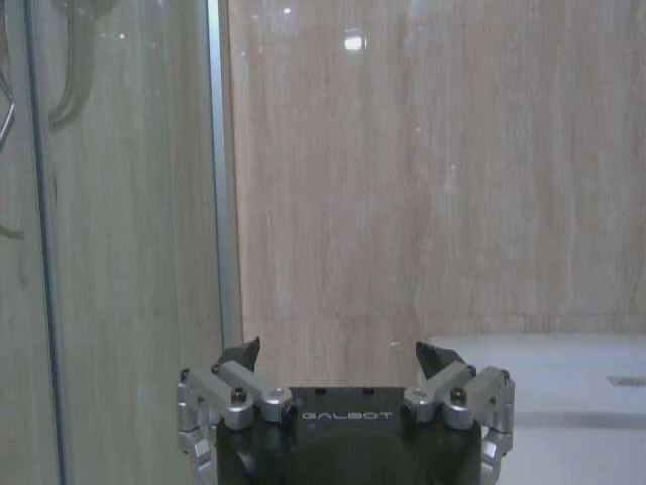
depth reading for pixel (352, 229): 644 millimetres
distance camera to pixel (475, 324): 626 millimetres
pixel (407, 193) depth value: 629 millimetres
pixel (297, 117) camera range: 654 millimetres
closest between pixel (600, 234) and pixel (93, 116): Pixel (600, 234)
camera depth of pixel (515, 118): 596 millimetres
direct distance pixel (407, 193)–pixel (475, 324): 228 millimetres
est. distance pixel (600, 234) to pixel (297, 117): 580 millimetres
